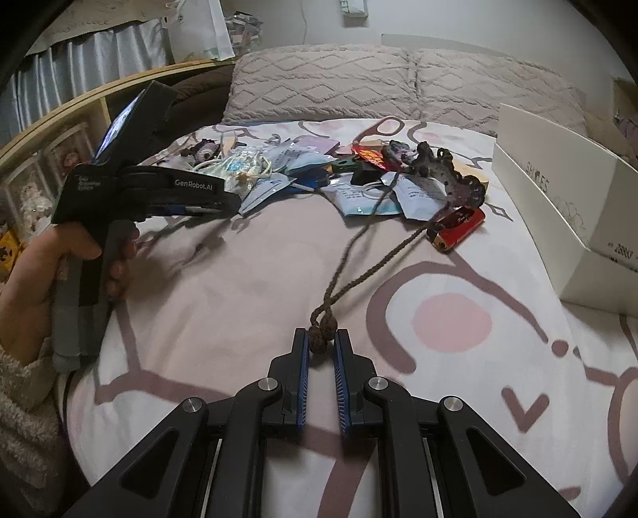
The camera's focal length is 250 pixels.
Need depth of the spot at pixel column 170, row 146 from the camera. Roughly is fine. Answer in a sentence. The camera is 45 centimeters from the spot at pixel column 170, row 146.
Which would the camera see as farther away: the spot at pixel column 512, row 334 or the spot at pixel column 501, row 217? Answer in a sentence. The spot at pixel column 501, row 217 lies farther out.
Is the spot at pixel column 279, row 426 or is the spot at pixel column 290, row 243 the farther one from the camera? Answer in a sentence. That would be the spot at pixel column 290, row 243.
What's the z-distance of the spot at pixel column 509, row 283 from the camera? Roughly is fine. Answer in a sentence. The camera is 13 centimeters from the spot at pixel column 509, row 283.
Please give distance of the spot at pixel column 170, row 146 from the spot at pixel column 290, row 243. Roughly is fine. Tell me briefly. 52 centimeters or so.
So how far is the spot at pixel column 512, row 334 from the spot at pixel column 501, row 217? Roughly is fine. Answer in a sentence. My estimate is 16 centimeters.
From the camera, how far is the spot at pixel column 290, row 340? Roughly is fine. Tell me briefly. Approximately 12 centimeters.
